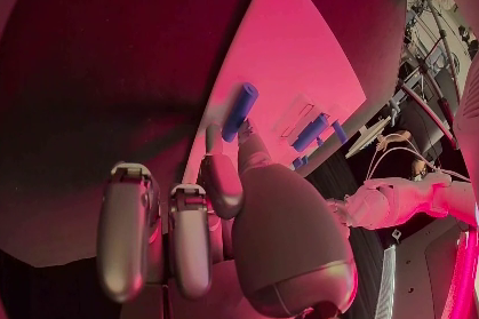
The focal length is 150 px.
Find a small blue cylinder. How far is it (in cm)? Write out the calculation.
Pixel: (247, 95)
Edges: (225, 140), (252, 86)
Span in pixels = sqrt((252 - 225)^2 + (140 - 86)^2) = 60 px
True span: about 4.9 cm
Distance = focal length * true span / span in pixels = 150 * 4.9 / 60 = 12.2 cm
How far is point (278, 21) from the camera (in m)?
0.085
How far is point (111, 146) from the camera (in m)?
0.099
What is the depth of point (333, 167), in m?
2.160
